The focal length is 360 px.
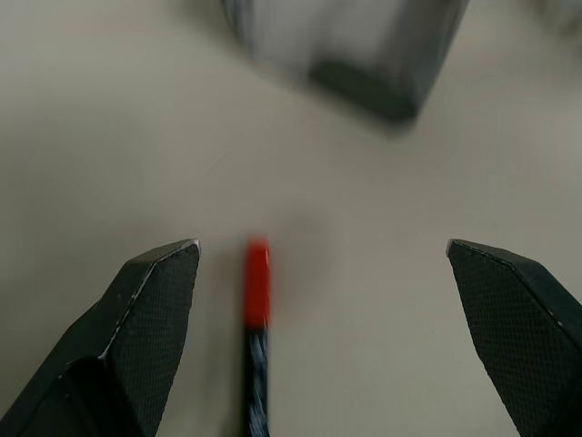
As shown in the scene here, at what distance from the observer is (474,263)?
0.290 feet

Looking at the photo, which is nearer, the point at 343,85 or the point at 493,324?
the point at 493,324

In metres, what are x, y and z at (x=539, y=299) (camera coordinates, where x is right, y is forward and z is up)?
(0.045, 0.065, -0.014)

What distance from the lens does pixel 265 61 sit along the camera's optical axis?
6.89 inches

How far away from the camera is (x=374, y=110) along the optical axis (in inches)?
6.95

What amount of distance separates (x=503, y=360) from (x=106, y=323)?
79mm

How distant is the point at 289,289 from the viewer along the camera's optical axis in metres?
0.137

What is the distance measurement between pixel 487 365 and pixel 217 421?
0.273 ft

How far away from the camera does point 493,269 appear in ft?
0.260

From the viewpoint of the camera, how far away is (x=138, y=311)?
0.214 feet

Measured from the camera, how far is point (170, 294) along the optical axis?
8.0 cm

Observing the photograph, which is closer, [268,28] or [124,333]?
[124,333]

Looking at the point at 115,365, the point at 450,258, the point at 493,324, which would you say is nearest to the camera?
the point at 115,365

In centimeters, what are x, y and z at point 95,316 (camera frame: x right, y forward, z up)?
(-3.4, 6.2, -1.7)

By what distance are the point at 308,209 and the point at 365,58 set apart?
0.254 feet

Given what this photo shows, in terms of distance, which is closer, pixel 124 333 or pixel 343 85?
pixel 124 333

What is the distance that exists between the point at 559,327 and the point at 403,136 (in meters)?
0.131

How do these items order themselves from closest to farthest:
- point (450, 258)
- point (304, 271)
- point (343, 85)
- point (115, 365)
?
point (115, 365)
point (450, 258)
point (304, 271)
point (343, 85)

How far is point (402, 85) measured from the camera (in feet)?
0.523

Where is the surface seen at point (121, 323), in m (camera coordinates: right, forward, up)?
(-0.029, 0.060, -0.018)

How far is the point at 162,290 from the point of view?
7.6 centimetres
